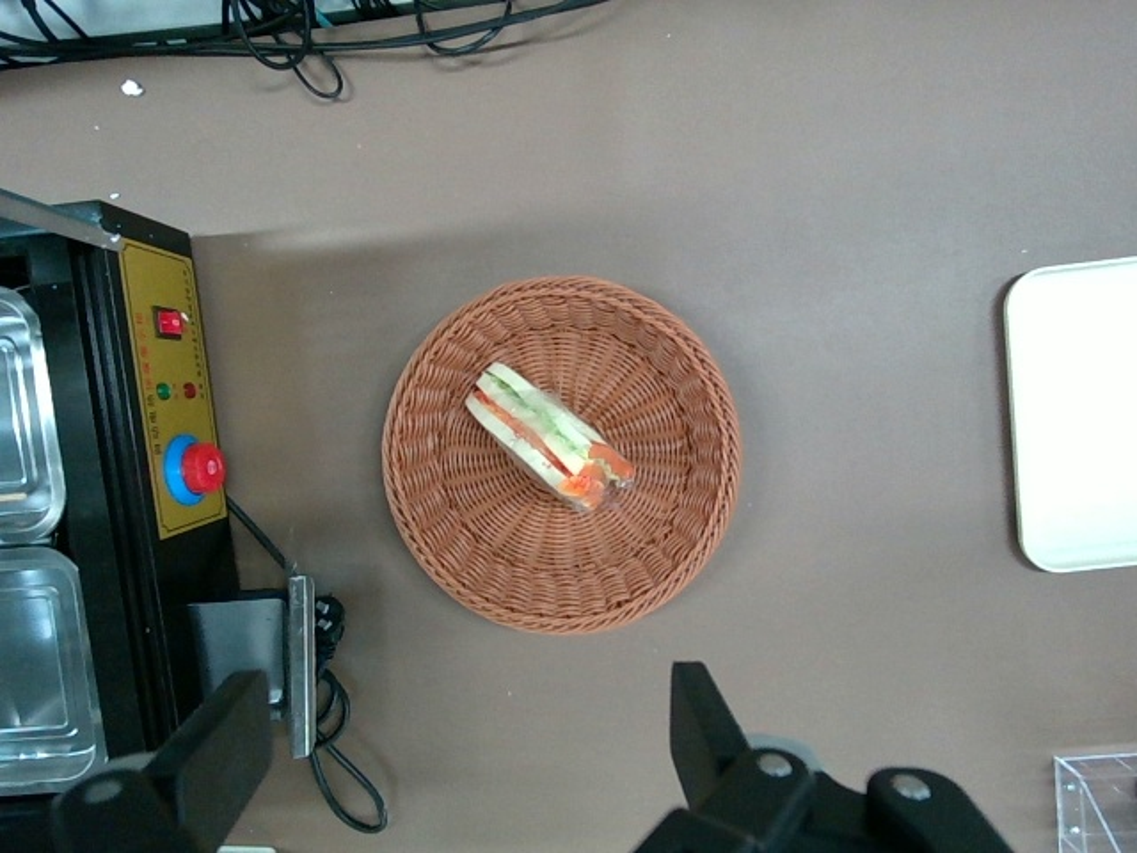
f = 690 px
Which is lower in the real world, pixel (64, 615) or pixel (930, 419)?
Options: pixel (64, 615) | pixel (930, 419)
pixel (930, 419)
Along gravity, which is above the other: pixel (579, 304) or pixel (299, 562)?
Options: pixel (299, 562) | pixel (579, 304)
pixel (579, 304)
